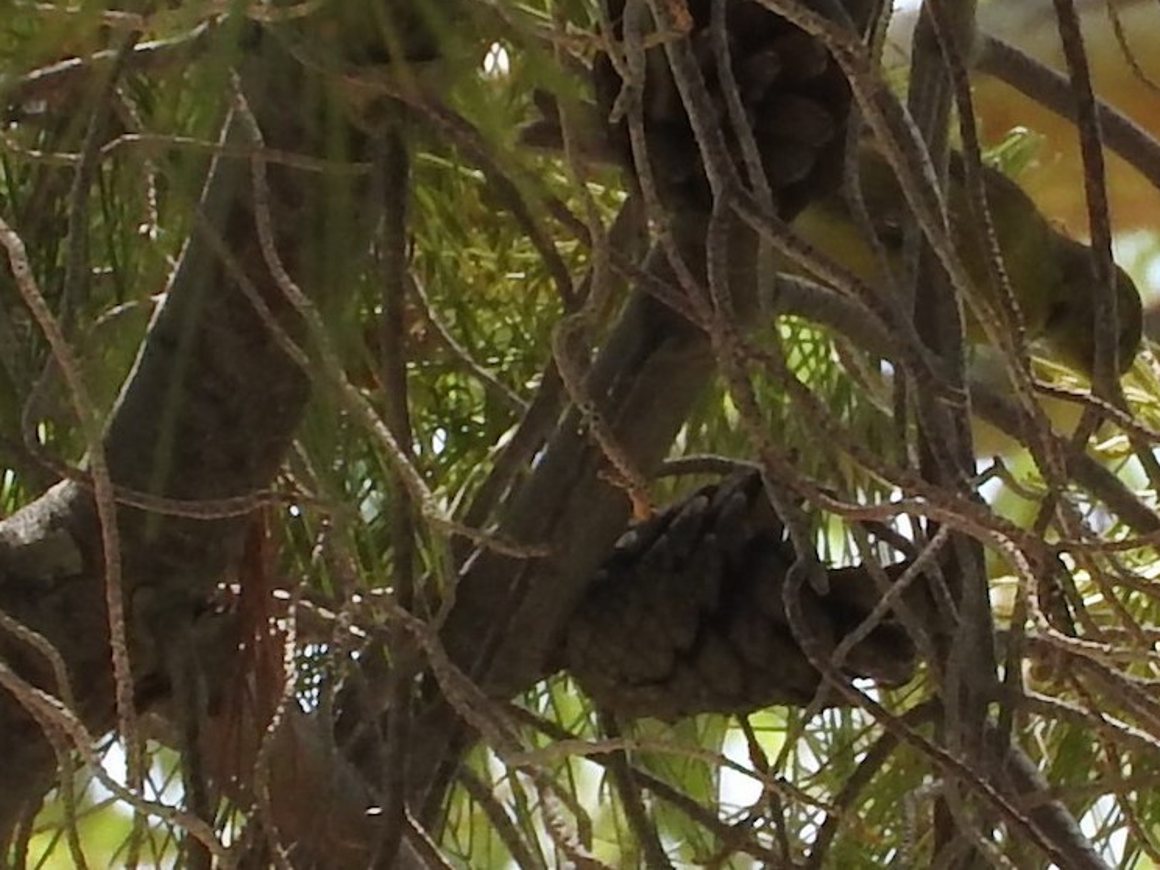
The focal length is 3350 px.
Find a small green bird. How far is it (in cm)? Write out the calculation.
Pixel: (1018, 245)
Edge pixels: (820, 197), (1142, 325)
Apparent size = √((1142 − 820)² + (325 − 197)²) = 347 px
True size ≈ 8.2 cm
Depth = focal length × true size / apparent size = 3350 × 8.2 / 347 = 79.2 cm
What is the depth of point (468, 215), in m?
0.863
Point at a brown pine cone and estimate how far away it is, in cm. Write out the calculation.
Pixel: (722, 615)
Edge pixels: (572, 615), (903, 625)
Apparent size = √((903 − 572)² + (625 − 615)²) = 331 px
True size ≈ 7.4 cm
Depth = focal length × true size / apparent size = 3350 × 7.4 / 331 = 74.9 cm
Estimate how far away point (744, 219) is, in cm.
63.0
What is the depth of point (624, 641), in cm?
75.7
